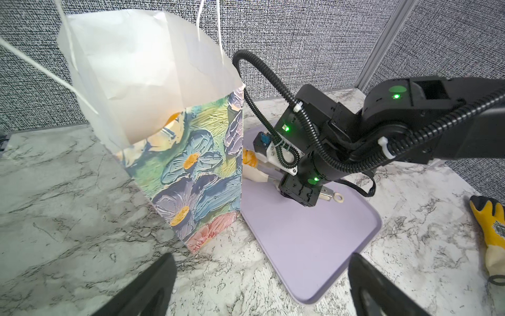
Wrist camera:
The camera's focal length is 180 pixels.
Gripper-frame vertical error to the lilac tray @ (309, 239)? 7.9 in down
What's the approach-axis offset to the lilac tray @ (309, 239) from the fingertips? 7.4 in
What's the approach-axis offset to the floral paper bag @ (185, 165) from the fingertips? 3.4 in
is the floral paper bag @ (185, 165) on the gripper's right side no
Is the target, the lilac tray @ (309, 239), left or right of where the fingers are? right
